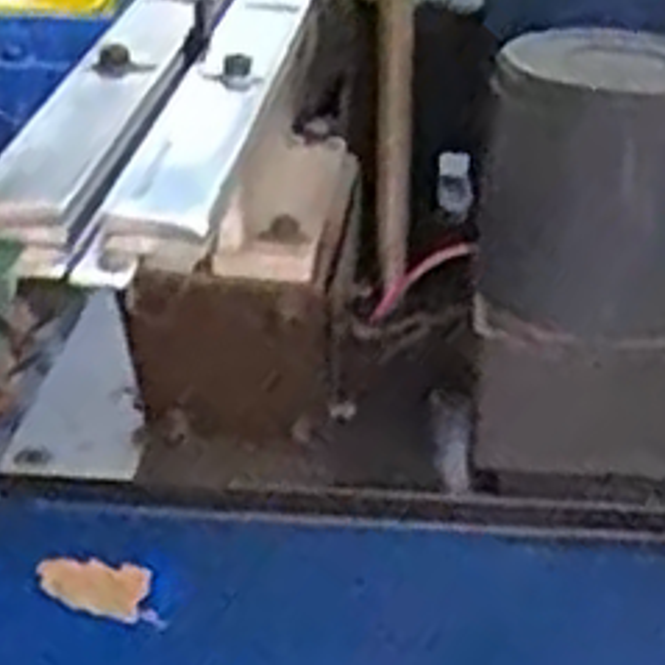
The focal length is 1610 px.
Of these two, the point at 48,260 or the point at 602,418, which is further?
the point at 602,418

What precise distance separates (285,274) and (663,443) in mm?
135

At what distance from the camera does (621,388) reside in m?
0.508

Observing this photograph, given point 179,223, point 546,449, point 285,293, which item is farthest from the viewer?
point 546,449

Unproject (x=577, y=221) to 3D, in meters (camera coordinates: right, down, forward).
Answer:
(0.076, -0.035, 0.497)

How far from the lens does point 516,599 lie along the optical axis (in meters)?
0.509

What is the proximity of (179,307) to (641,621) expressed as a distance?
17.7 cm

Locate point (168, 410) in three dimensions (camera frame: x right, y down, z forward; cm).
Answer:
(-5.2, 2.5, 52.5)

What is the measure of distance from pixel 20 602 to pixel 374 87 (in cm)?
23.1

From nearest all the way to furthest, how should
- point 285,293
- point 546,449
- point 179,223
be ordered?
point 179,223 < point 285,293 < point 546,449

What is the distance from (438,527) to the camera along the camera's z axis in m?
0.509

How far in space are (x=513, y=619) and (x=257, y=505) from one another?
0.090 m

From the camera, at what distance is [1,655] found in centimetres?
54.0

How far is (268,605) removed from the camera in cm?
51.9

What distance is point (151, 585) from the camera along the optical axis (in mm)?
524

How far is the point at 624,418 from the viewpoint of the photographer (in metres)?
0.509

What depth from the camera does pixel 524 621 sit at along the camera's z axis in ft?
1.671

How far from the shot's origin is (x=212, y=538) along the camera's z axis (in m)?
0.517

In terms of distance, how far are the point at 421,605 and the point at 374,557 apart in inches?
0.85

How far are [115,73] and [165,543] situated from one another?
0.491 feet

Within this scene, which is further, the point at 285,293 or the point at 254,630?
the point at 254,630

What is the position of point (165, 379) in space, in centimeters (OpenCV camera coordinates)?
(-5.2, 1.5, 51.6)

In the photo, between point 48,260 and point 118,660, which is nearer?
point 48,260
